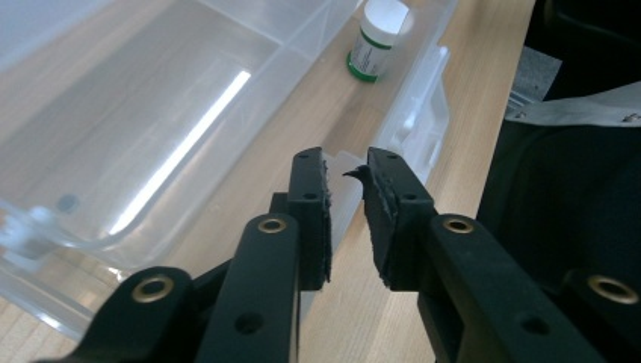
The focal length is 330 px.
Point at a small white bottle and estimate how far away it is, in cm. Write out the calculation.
Pixel: (386, 15)
Edges: (361, 32), (391, 45)
Size in pixels = √((391 − 361)² + (45 − 32)²) = 33 px
True size ≈ 2.6 cm
Depth = focal length × true size ÷ size in pixels = 330 × 2.6 ÷ 33 = 26.0 cm
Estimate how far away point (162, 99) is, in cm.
25.0
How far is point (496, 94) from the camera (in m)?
0.31
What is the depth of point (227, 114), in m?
0.25
